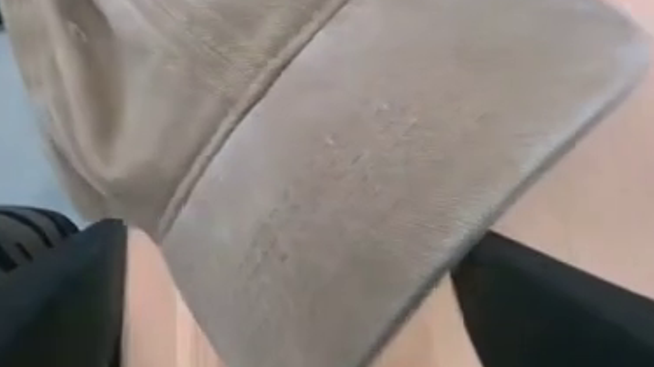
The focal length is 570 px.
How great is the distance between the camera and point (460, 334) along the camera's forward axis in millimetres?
404

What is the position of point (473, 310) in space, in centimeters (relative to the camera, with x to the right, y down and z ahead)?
(2.5, 2.2, 10.5)

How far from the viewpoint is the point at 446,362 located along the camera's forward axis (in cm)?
39.9

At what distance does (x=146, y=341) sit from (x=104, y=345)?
1.288 feet

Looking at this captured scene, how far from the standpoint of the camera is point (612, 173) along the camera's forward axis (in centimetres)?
42.2

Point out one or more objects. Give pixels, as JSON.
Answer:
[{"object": "brim", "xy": [380, 215]}]

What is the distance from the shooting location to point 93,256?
0.288 ft

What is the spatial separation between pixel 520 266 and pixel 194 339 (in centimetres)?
39.2

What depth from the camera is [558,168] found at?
0.431m

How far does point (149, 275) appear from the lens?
1.536ft

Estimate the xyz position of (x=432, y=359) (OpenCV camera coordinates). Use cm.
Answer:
(6.9, 11.8, 40.1)

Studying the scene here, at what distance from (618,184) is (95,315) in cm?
40.9

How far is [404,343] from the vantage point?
16.09 inches

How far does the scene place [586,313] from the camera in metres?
0.075

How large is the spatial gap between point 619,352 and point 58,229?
731mm
